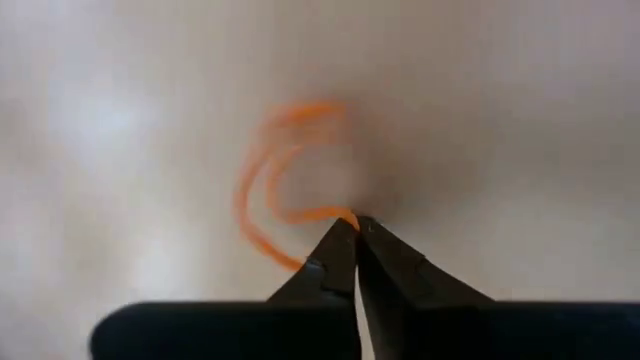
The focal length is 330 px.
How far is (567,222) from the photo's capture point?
0.312 ft

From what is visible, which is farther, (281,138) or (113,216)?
(113,216)

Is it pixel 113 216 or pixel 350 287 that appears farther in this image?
pixel 113 216

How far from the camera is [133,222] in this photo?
136 millimetres

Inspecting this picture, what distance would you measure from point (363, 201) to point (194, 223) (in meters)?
0.07

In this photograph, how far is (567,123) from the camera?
0.273ft

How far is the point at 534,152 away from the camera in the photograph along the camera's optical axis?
0.09 metres

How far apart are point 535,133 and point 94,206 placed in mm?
163

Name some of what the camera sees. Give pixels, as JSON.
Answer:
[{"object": "orange rubber band", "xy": [271, 201]}]

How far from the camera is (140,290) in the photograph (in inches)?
6.21

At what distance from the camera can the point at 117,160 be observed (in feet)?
0.40

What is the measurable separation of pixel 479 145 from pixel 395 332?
5.6 cm

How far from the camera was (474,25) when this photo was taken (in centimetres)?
7.8

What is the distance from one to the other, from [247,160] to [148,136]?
37 mm

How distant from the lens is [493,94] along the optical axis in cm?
8.4

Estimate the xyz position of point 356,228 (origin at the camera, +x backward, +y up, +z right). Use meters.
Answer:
(-0.097, -0.014, 0.011)

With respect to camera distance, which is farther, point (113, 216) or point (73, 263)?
point (73, 263)

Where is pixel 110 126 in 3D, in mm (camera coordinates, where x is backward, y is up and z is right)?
(-116, 20, -75)
